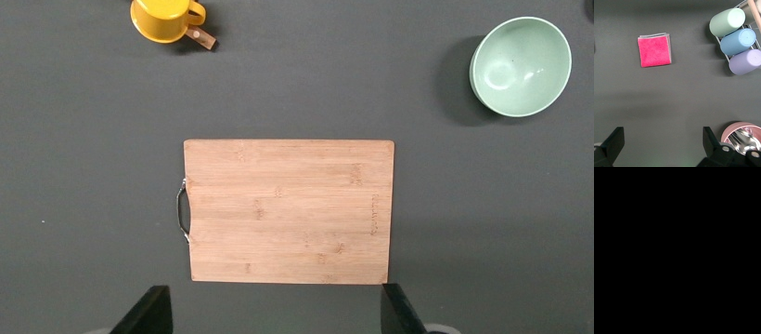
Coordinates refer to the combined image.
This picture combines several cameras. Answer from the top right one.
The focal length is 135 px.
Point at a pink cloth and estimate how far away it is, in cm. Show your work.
Pixel: (655, 50)
Edges: (653, 34), (656, 65)
Size in pixels = sqrt((656 - 653)^2 + (65 - 34)^2) = 31 px
Real size ≈ 12.2 cm
Distance = focal length * real size / size in pixels = 135 * 12.2 / 31 = 53.1 cm
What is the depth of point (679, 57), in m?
0.55
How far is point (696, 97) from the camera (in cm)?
58.3
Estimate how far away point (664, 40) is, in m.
0.52
